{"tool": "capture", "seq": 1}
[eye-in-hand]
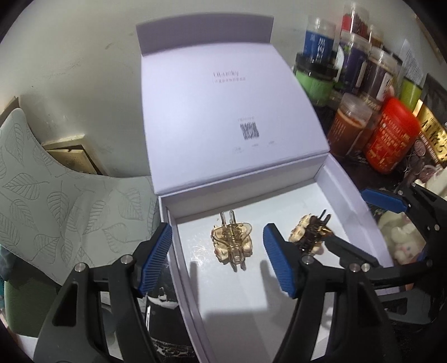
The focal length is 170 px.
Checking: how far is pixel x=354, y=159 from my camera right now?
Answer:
27.4 centimeters
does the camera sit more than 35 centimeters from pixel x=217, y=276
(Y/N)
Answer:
N
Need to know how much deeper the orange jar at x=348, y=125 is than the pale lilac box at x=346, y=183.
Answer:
3.0 centimeters
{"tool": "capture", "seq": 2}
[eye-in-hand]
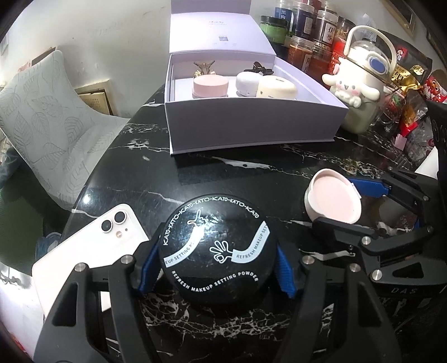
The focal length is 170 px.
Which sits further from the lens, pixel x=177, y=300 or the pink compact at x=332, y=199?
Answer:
the pink compact at x=332, y=199
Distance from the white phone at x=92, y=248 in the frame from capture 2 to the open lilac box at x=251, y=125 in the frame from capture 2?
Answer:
18.2 centimeters
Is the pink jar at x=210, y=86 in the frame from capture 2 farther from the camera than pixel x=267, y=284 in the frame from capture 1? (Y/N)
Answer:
Y
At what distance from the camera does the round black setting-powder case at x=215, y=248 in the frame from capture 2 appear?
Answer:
8.6 centimeters
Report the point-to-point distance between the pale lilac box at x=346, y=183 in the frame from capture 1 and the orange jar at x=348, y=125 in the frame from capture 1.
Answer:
10.6 centimeters
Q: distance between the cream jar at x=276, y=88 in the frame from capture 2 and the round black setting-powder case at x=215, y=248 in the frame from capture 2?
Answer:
19.4 centimeters
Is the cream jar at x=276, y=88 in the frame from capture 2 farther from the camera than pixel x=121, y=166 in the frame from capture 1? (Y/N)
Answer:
N
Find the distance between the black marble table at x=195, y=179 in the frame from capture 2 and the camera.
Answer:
15.6 centimeters
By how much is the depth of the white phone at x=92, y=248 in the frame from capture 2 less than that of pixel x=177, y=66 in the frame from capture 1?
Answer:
9.2 centimeters
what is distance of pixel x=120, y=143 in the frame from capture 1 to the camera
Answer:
51.6 centimeters
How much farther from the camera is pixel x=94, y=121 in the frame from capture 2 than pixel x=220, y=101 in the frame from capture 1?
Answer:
41.5 centimeters
